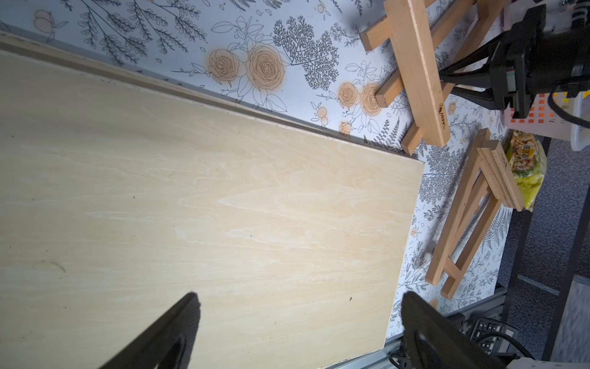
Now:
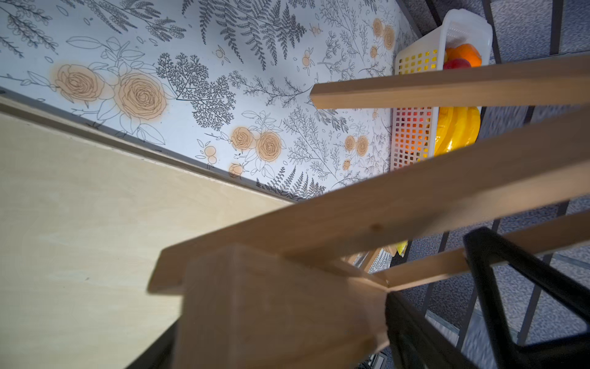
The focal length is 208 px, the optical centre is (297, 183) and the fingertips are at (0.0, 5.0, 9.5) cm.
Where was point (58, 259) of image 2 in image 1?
[230, 219]
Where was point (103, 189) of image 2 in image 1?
[252, 156]
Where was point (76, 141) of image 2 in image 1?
[232, 115]
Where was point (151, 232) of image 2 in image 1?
[289, 193]
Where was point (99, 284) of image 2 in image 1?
[259, 241]
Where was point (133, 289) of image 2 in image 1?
[282, 245]
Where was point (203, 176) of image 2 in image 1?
[323, 136]
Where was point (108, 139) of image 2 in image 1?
[250, 111]
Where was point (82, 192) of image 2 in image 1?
[240, 160]
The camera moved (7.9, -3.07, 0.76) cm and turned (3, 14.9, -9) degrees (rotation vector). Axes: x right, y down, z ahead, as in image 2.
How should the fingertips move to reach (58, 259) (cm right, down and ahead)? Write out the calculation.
Match in image 1: (230, 219)
Lens distortion: small
Without the rotation = (230, 219) rotated by (-3, -14.9, 9) degrees = (155, 219)
Parallax in x = 155 - 58 = 97 px
Pixels from centre = 155 - 297 = -142 px
Depth = (focal length * move right - pixels from centre * move ahead) / parallax = (208 * 7.9 - (-142) * 0.76) / 97 = (1643.2 - (-107.92)) / 97 = 1751.12 / 97 = 18.1 cm
Right of the camera ≈ -21.0 cm
Down from the camera ≈ 6.2 cm
Offset = (right, down, depth) - fingertips = (-21.0, 6.2, 18.1) - (0.0, 5.0, 9.5) = (-21.0, 1.2, 8.6) cm
Between the fingers? no
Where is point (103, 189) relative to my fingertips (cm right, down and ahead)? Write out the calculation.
Match in image 1: (252, 156)
Lens distortion: small
Without the rotation = (252, 156) rotated by (-3, -14.9, 9) degrees = (196, 153)
Parallax in x = 196 - 103 = 93 px
Pixels from centre = 196 - 297 = -101 px
Depth = (focal length * move right - pixels from centre * move ahead) / parallax = (208 * 7.9 - (-101) * 0.76) / 93 = (1643.2 - (-76.76)) / 93 = 1719.96 / 93 = 18.5 cm
Right of the camera = (x - centre x) * depth / focal length = (103 - 297) * 18.5 / 208 = -17.3 cm
Down from the camera = (y - centre y) * depth / focal length = (189 - 183) * 18.5 / 208 = 0.5 cm
Offset = (right, down, depth) - fingertips = (-17.3, 0.5, 18.5) - (0.0, 5.0, 9.5) = (-17.3, -4.5, 9.0) cm
Between the fingers? no
